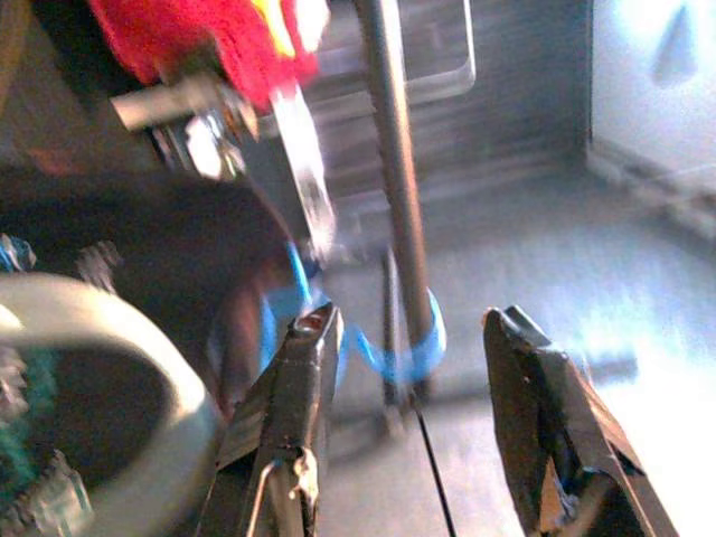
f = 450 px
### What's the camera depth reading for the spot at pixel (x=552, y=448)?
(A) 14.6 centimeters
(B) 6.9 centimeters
B

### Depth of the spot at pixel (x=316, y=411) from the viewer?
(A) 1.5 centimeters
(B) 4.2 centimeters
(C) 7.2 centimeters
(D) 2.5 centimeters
C

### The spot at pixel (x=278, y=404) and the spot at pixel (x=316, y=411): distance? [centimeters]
0.6 centimeters.

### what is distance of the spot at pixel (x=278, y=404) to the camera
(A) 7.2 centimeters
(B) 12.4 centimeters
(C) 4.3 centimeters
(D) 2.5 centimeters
A

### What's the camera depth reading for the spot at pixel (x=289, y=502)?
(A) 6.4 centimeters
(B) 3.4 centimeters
A

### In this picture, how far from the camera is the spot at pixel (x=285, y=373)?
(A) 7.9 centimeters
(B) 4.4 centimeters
A

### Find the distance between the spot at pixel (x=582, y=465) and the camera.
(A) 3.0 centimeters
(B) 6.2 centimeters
B

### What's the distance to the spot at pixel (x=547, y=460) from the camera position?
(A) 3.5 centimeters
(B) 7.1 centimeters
B

